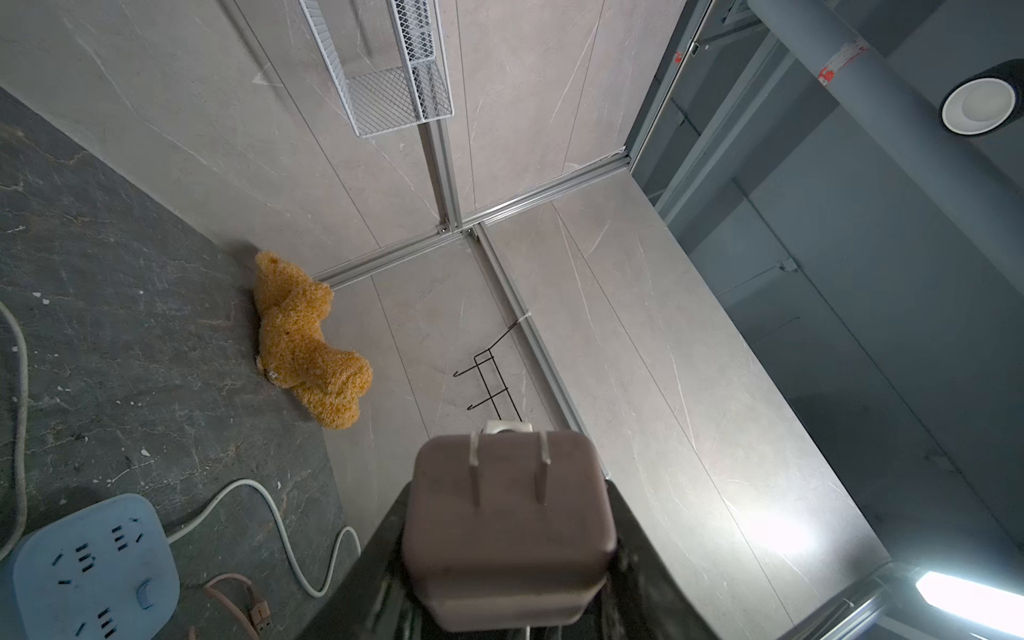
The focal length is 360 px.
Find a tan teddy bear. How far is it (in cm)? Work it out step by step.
Location: (310, 343)
Edges: (257, 254), (345, 428)
Size in the image = sqrt((345 - 257)**2 + (428 - 254)**2) = 195 px
Real size ~ 32.1 cm
Distance from the camera = focal length * real size / size in the image = 360 * 32.1 / 195 = 59.3 cm
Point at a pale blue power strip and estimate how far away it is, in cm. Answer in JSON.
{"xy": [89, 565], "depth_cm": 23.2}
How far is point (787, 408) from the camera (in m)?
0.792
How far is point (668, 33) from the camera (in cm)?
69.8
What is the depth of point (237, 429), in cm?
46.7
